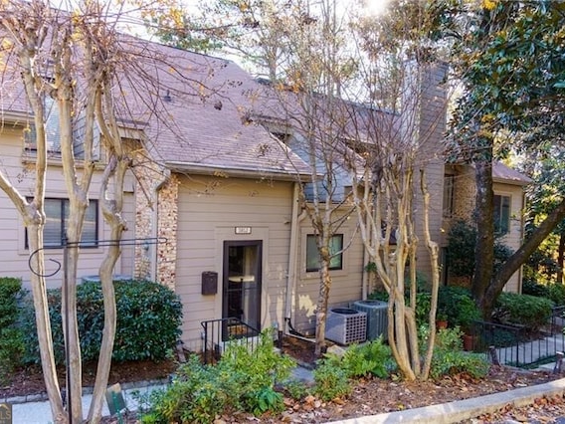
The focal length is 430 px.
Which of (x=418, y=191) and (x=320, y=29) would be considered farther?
(x=418, y=191)

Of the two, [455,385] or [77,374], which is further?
[455,385]

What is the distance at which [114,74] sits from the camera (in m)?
3.85

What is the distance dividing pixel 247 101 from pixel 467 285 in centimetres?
875

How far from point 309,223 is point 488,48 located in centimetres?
495

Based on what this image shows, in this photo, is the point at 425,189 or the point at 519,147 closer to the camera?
the point at 425,189

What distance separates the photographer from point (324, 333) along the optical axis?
8.88 meters

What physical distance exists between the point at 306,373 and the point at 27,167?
5.74 m

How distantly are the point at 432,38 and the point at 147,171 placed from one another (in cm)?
534

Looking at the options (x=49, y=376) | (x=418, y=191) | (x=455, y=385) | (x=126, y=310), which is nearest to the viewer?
(x=49, y=376)

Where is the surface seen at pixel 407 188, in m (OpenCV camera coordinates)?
(1.51, -0.28, 5.27)

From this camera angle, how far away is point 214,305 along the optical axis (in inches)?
325

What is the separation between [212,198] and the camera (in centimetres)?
816

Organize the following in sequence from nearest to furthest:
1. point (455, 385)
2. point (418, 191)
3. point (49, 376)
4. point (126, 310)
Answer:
point (49, 376), point (455, 385), point (126, 310), point (418, 191)

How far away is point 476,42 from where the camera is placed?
702 cm

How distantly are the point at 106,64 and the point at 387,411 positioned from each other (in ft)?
13.4

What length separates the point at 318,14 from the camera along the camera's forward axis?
23.0 ft

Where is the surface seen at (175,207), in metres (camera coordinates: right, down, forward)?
(-1.89, -0.08, 7.57)

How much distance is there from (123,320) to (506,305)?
33.3 ft

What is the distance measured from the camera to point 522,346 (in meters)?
10.7

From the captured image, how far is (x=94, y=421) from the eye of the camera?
3597 millimetres

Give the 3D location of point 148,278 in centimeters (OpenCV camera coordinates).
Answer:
(-236, 117, 754)

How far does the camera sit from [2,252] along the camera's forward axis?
271 inches
